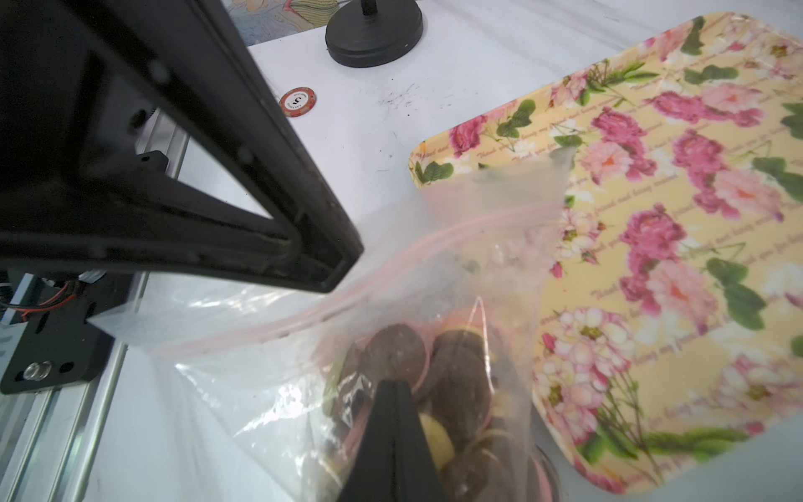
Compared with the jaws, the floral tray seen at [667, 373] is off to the right.
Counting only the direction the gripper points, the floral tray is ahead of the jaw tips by 3.4 centimetres.
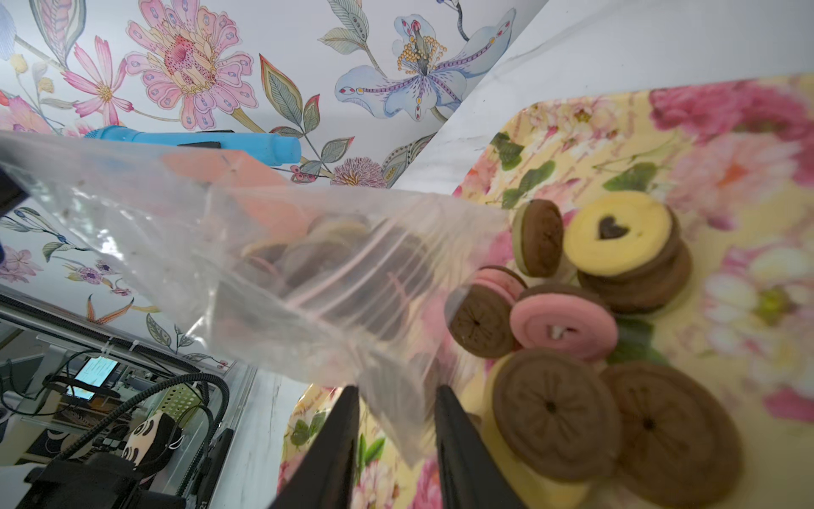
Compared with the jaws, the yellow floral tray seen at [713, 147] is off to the right.
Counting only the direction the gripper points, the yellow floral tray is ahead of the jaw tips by 4.0 centimetres.
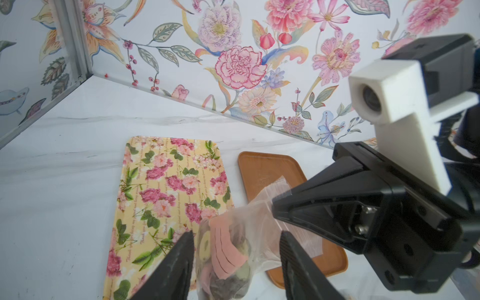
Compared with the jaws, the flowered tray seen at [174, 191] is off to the left.
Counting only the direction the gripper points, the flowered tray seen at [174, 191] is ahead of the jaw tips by 20.6 centimetres.
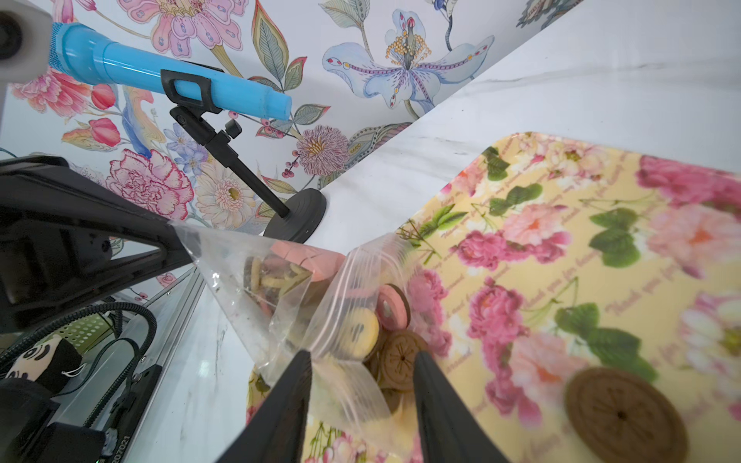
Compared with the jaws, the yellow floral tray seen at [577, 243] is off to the right.
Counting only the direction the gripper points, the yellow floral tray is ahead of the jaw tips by 6.1 centimetres.
